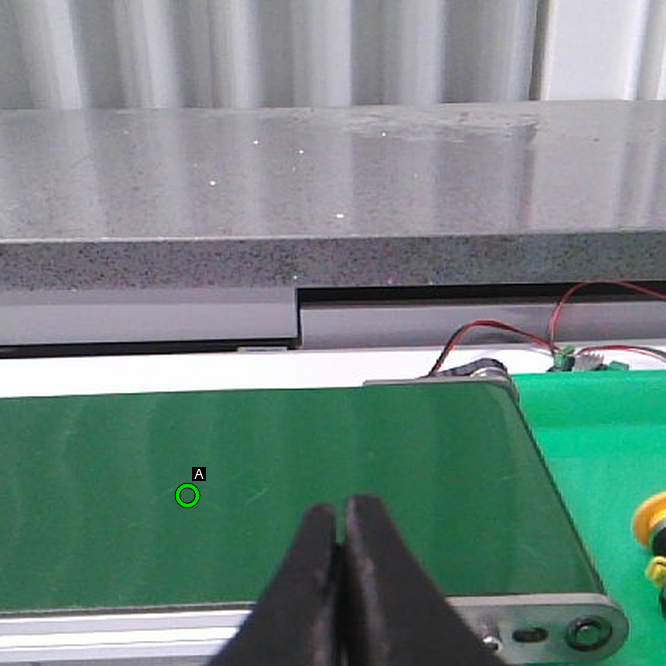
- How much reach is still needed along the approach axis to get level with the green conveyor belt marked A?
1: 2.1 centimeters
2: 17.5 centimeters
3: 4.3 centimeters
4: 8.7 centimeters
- 2
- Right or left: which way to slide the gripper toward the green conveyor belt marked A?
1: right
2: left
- 2
